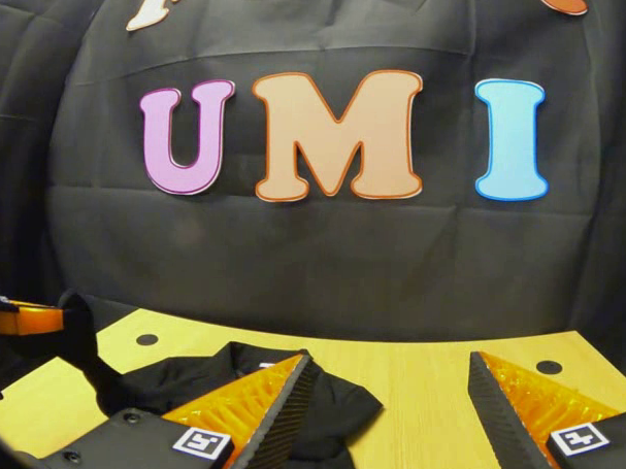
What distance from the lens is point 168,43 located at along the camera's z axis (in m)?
0.776

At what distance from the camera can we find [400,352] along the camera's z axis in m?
0.700

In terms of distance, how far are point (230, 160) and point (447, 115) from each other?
517 millimetres

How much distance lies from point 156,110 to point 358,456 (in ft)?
3.189

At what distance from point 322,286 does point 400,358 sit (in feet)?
0.866

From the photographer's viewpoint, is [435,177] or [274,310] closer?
[435,177]

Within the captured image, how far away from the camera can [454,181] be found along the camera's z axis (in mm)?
708

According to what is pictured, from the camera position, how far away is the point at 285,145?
0.755m

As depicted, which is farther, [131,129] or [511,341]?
[131,129]

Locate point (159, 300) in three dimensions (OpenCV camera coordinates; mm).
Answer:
(-451, 208, 892)

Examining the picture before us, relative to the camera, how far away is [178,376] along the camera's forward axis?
1.889ft

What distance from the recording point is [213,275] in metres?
0.844

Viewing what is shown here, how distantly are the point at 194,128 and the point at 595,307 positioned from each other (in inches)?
48.24

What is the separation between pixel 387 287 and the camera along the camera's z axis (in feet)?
2.544

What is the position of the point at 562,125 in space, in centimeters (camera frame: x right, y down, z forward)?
(59.7, -31.6, 63.2)

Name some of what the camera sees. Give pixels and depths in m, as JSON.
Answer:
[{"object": "garment", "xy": [339, 420], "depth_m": 0.451}]

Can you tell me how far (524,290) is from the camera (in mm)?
719
